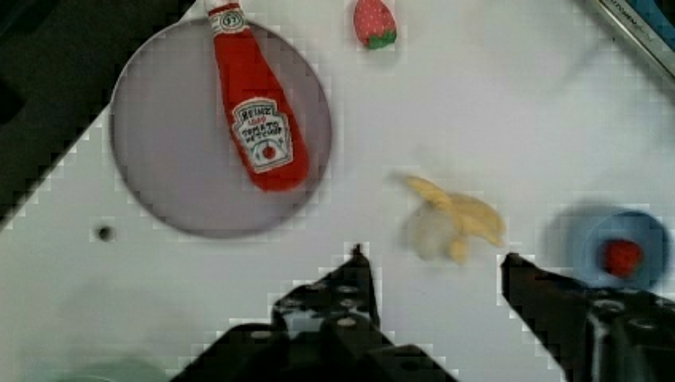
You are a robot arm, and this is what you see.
### Camera distance of the surface at (23, 234)?
roughly 54.8 centimetres

### Is the surface at (19, 349) more than 40 centimetres from where the picture was taken?
yes

### Point to the banana, then give the depth in cm.
(454, 228), 56.3 centimetres

